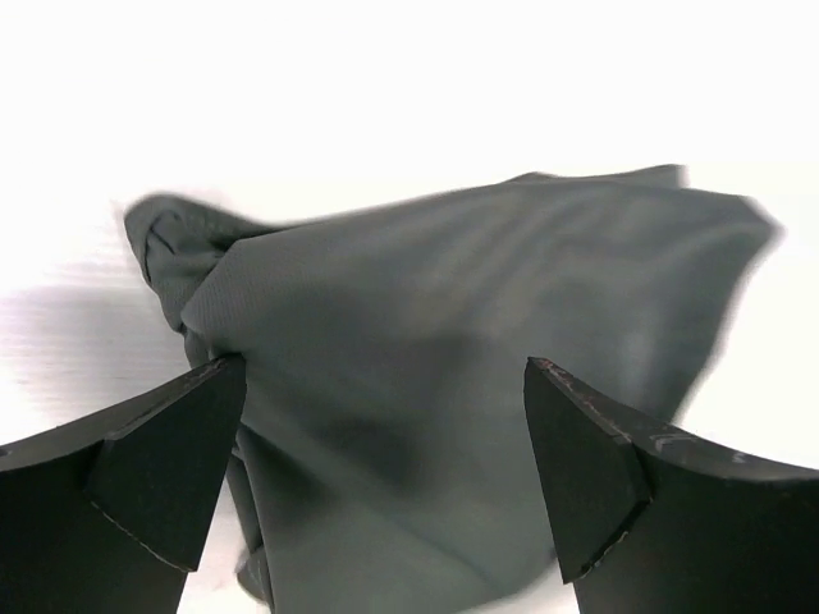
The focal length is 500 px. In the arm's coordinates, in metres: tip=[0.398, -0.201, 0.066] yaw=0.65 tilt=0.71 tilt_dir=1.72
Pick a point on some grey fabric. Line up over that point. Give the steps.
Grey fabric: pixel (385, 325)
Going straight down, the gripper lands at: (348, 334)
Offset right in the image ≈ 0.014 m
Offset up in the image ≈ 0.002 m
Image right, in the arm's axes = (cos(yaw), sin(yaw)) = (cos(0.65), sin(0.65)) = (0.796, 0.605)
Image up, in the arm's axes = (-sin(yaw), cos(yaw)) = (-0.605, 0.796)
Move = offset right × image right + offset up × image up = 0.014 × (0.796, 0.605) + 0.002 × (-0.605, 0.796) = (0.010, 0.010) m
Target = tip + move = (0.398, -0.201) + (0.010, 0.010) = (0.408, -0.191) m
Distance to move = √(0.010² + 0.010²) = 0.014 m
Lined up before the move (within 0.02 m)? 0.014 < 0.02, so yes
